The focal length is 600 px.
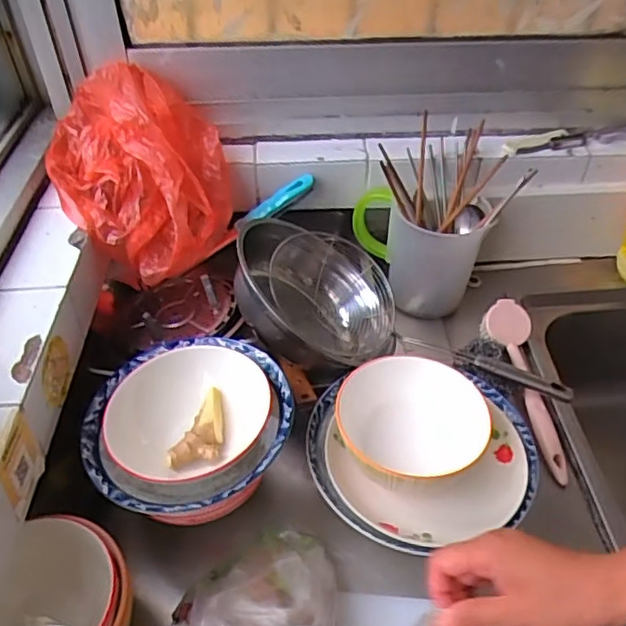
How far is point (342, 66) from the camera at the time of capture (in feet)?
2.584

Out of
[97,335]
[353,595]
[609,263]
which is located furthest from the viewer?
[609,263]

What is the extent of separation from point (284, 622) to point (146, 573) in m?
0.205

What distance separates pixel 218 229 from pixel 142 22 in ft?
0.942

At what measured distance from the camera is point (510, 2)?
816 mm

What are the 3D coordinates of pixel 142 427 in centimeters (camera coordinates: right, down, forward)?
(-17.0, 11.4, 60.0)

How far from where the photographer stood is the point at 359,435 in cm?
62.4

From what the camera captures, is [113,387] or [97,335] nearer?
[113,387]

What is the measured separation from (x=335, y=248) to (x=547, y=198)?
1.043 ft

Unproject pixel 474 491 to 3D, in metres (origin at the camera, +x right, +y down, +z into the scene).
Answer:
(0.161, 0.178, 0.600)

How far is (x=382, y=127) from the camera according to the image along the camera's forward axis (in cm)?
85.7

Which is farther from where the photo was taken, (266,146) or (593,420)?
(593,420)

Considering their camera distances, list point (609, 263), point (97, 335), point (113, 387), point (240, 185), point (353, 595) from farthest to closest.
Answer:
point (609, 263) > point (240, 185) > point (97, 335) > point (113, 387) > point (353, 595)

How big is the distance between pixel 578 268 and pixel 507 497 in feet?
1.570

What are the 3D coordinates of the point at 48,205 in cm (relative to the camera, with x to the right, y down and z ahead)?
(-32.1, -13.0, 73.3)

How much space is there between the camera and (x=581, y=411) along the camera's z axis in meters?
0.968

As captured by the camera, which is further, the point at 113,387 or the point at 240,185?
the point at 240,185

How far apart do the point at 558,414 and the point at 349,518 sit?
1.003 ft

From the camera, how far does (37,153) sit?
2.541 ft

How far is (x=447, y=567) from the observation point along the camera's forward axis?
1.390 feet

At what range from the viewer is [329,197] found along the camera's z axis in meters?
0.842

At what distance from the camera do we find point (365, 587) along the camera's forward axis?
58.8cm

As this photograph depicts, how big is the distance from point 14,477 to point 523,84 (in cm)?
76.8
